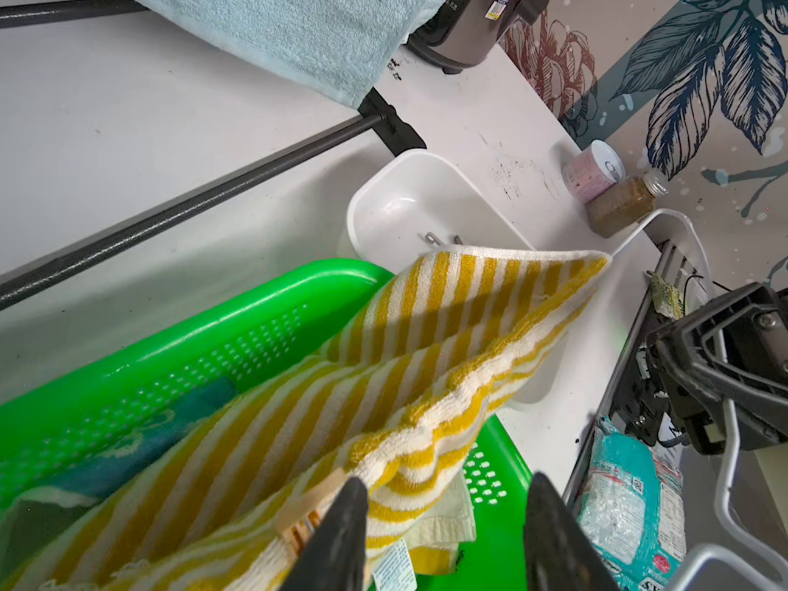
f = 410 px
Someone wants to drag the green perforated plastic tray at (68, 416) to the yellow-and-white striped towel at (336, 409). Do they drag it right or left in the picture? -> right
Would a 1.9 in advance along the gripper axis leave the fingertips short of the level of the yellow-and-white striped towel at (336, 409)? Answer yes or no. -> yes
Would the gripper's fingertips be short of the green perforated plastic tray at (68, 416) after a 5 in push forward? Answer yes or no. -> no
